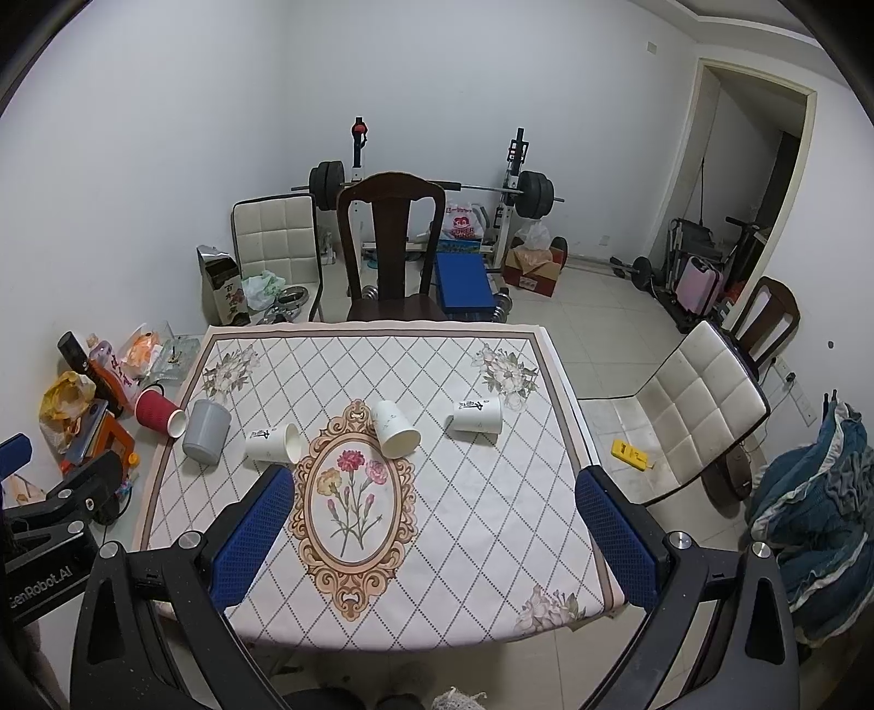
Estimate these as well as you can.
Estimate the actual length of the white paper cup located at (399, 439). ~10 centimetres
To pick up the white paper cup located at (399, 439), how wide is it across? ~6 centimetres
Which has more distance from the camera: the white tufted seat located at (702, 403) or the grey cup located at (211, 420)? the white tufted seat
